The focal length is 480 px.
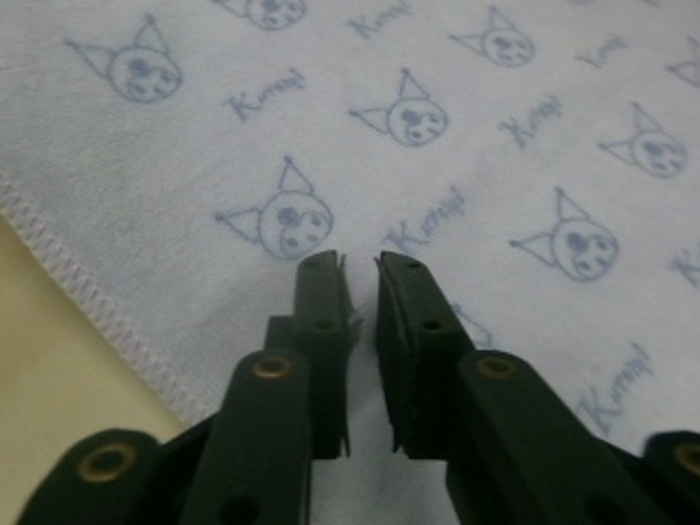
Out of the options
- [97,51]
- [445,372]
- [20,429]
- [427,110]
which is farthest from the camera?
[427,110]

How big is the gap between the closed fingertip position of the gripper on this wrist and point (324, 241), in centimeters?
2.3

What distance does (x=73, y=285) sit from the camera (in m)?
0.096

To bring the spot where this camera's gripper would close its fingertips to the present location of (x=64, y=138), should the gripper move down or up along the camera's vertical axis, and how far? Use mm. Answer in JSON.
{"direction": "up", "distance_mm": 39}

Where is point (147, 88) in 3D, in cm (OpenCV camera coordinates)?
(-6.1, -5.3, 13.9)

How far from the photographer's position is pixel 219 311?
0.107 meters

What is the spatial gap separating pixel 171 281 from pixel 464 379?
70 mm

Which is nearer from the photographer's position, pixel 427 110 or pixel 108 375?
pixel 108 375

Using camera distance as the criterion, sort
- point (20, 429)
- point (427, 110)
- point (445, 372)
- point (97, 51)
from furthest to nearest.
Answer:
point (427, 110) > point (97, 51) > point (20, 429) > point (445, 372)

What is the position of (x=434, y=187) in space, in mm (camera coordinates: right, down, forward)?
(27, -25, 159)

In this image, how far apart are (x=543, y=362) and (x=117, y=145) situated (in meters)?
0.128

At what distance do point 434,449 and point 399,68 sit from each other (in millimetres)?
144

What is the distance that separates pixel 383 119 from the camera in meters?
0.169

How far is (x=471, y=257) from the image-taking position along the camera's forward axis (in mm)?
148

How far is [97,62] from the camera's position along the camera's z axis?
133mm

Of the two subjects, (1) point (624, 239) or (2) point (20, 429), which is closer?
(2) point (20, 429)

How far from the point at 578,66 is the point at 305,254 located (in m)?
0.157

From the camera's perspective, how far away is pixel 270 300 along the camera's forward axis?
0.376ft

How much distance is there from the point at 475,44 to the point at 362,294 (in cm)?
13.0

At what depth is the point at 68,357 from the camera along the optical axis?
0.371ft

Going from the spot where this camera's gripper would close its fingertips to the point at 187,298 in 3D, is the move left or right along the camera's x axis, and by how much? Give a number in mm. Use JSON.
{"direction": "left", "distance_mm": 38}

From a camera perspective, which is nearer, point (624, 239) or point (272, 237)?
point (272, 237)

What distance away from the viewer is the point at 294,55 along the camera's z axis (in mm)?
170

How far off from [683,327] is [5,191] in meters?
0.191

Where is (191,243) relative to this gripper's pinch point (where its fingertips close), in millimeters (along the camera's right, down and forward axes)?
(-40, -12, 2)

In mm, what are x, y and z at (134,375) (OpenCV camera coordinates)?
(-44, 23, 94)

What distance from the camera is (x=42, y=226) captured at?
0.099 m
